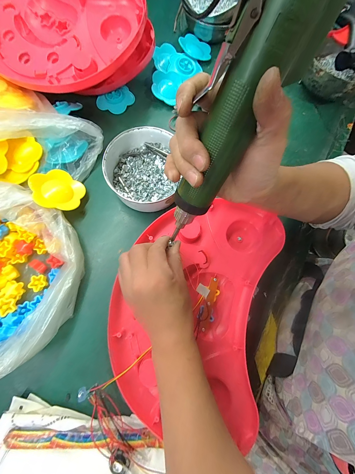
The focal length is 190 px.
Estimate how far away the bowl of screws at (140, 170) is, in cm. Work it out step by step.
Edges: (140, 126), (140, 212)
Real span ~ 15.4 cm
Span in the image = 212 - 126 = 86 px
Distance from the camera = focal length * real span / span in the image = 190 * 15.4 / 86 = 34.0 cm
